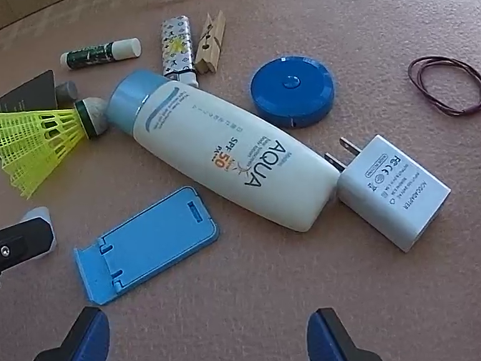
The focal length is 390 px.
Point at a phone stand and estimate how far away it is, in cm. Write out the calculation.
Pixel: (146, 244)
Endpoints: (82, 281), (207, 209)
Size in the image = √((207 − 82)² + (281 − 209)²) = 144 px
Real size ≈ 7.9 cm
Distance from the camera = focal length × real size ÷ size in the image = 390 × 7.9 ÷ 144 = 21.4 cm
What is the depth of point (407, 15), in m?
0.228
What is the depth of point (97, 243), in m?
0.217
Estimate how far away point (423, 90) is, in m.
0.196
